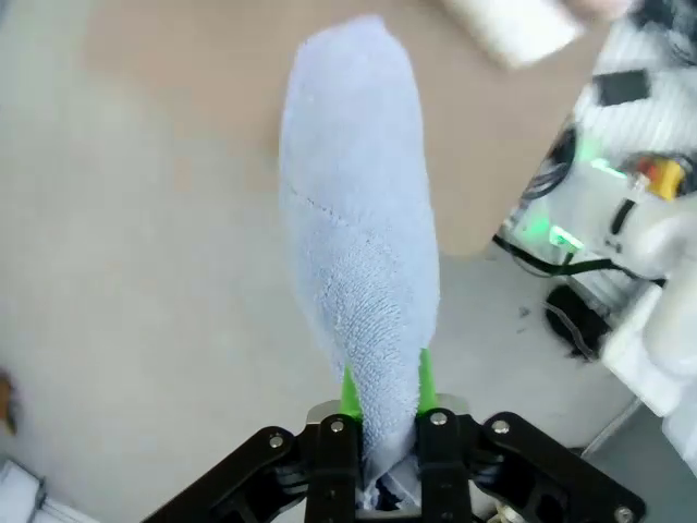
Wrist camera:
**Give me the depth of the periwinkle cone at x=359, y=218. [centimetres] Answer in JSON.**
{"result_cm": 14.3}

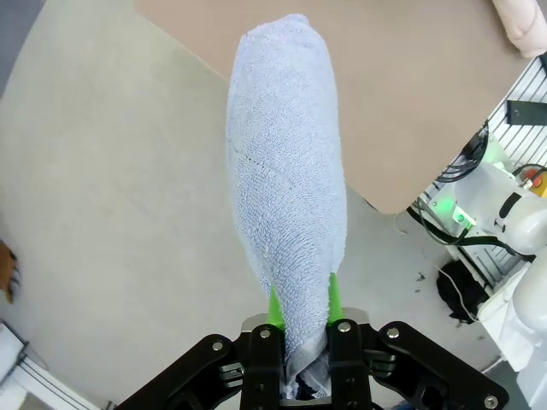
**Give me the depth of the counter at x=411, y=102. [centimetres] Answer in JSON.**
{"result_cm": 44.1}

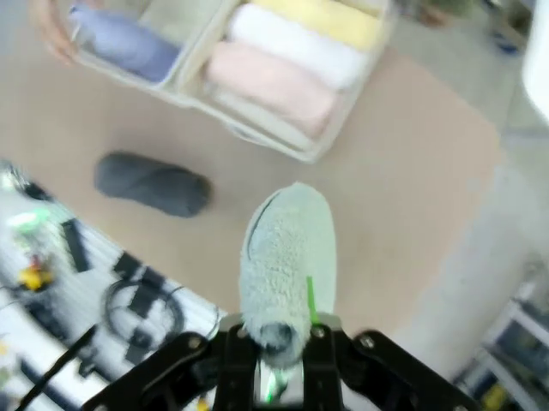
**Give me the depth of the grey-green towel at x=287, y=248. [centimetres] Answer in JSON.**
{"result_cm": 13.4}

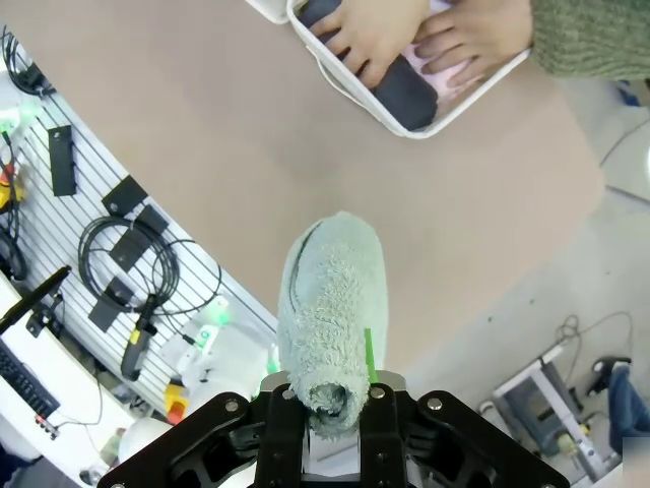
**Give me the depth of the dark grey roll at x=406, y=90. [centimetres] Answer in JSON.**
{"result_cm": 40.9}

